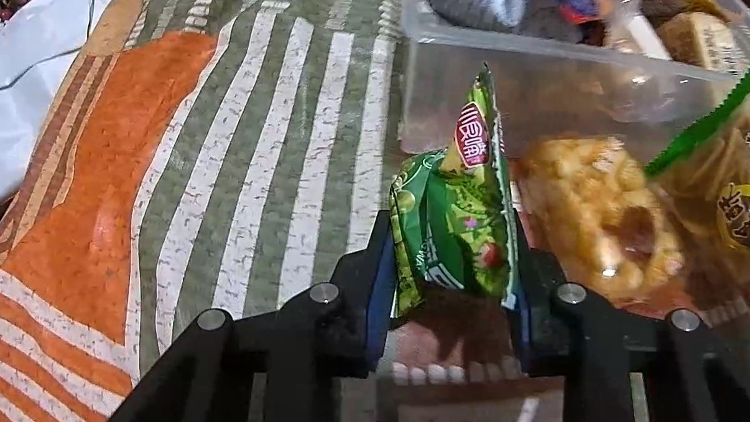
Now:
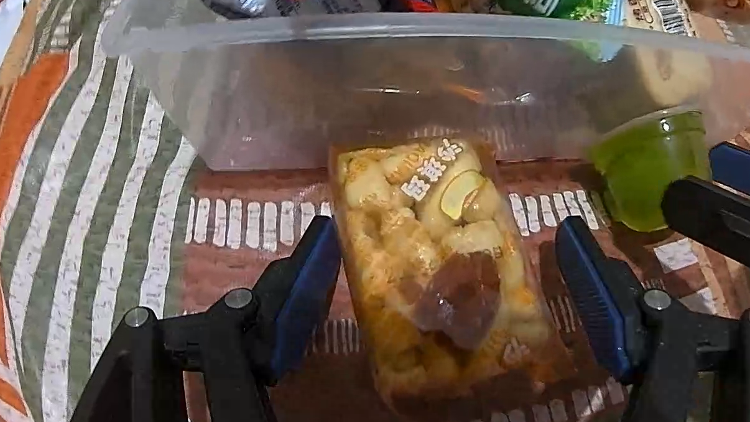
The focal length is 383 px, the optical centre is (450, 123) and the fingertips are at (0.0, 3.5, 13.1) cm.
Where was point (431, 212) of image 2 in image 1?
[611, 182]
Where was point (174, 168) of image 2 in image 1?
[365, 150]
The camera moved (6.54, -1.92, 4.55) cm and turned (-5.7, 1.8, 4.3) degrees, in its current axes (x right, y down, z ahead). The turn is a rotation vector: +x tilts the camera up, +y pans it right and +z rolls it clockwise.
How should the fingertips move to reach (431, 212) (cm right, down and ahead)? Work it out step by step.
In image 1: (611, 182)
Lens distortion: too large to triangulate
Estimated depth ~ 9.9 cm
Right of the camera = (x - centre x) * depth / focal length = (431 - 450) * 9.9 / 383 = -0.5 cm
Down from the camera = (y - centre y) * depth / focal length = (212 - 123) * 9.9 / 383 = 2.3 cm
From the fingertips = (right, down, depth) - fingertips = (-0.5, 2.3, 9.9) - (0.0, 3.5, 13.1) = (-0.5, -1.2, -3.2) cm
Between the fingers? no
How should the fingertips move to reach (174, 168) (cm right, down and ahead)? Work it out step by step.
In image 1: (365, 150)
Lens distortion: too large to triangulate
Estimated depth ~ 12.1 cm
Right of the camera ~ -10.9 cm
Down from the camera ~ 1.8 cm
From the fingertips = (right, down, depth) - fingertips = (-10.9, 1.8, 12.1) - (0.0, 3.5, 13.1) = (-10.9, -1.7, -1.0) cm
Between the fingers? no
